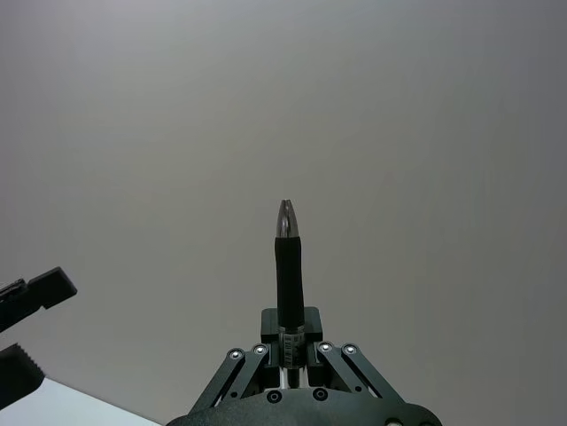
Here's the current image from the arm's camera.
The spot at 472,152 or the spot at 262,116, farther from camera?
the spot at 262,116
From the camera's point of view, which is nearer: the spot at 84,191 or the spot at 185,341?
the spot at 185,341
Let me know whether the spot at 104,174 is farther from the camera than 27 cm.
yes
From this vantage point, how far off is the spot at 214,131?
42.0 cm
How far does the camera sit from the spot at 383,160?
32.3 cm
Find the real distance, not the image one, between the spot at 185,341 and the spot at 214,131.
27.1 cm
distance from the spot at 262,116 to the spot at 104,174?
28.3 cm
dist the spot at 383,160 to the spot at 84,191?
46.0 cm
